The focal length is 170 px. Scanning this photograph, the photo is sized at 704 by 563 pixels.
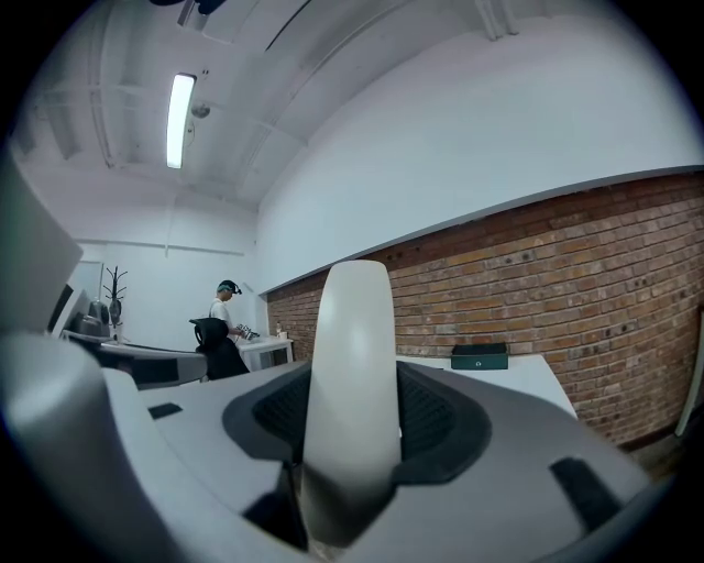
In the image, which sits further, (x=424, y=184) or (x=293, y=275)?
(x=293, y=275)

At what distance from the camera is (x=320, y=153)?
1.477 m

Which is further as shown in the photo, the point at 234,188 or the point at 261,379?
the point at 234,188

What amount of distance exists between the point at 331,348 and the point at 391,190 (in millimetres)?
1030

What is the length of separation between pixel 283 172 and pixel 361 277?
113.50 inches

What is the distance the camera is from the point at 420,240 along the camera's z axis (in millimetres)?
930

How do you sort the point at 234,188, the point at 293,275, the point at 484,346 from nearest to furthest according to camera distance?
the point at 484,346 < the point at 293,275 < the point at 234,188

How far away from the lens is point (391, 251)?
1.066 m

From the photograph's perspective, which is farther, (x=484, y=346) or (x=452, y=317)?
(x=452, y=317)

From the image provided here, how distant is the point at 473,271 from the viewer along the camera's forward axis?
2.408 ft

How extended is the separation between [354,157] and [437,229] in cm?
88.5

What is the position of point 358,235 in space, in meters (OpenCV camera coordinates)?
(0.020, -0.303, 1.074)

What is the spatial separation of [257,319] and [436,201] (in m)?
2.883

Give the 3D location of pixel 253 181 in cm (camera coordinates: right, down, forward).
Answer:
(-169.9, -167.4, 229.0)

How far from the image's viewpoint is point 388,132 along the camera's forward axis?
91.1 cm

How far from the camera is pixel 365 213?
1.036 metres

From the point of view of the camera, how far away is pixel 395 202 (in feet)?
2.911

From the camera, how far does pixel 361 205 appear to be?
41.85 inches

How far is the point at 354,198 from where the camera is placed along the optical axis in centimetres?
110.8

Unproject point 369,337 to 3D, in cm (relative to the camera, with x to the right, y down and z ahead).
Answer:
(0.8, 3.1, 8.9)

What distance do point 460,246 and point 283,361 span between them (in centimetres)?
244.3

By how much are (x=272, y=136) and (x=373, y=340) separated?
2639 millimetres

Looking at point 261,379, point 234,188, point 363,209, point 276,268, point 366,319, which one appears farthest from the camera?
point 234,188
